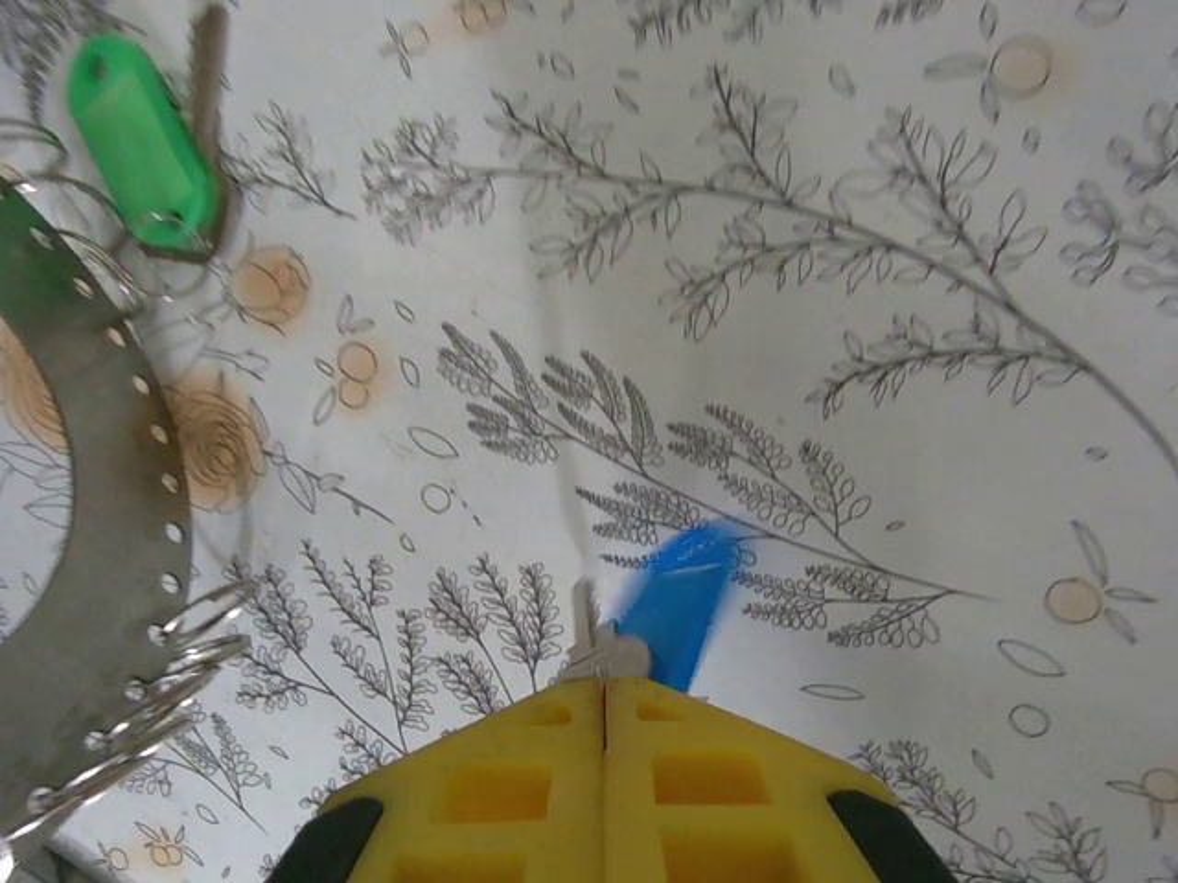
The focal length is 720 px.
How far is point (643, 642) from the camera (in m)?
0.133
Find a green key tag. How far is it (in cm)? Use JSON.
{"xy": [166, 188], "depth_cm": 14.8}
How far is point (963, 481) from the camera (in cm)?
12.4
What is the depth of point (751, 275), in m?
0.129
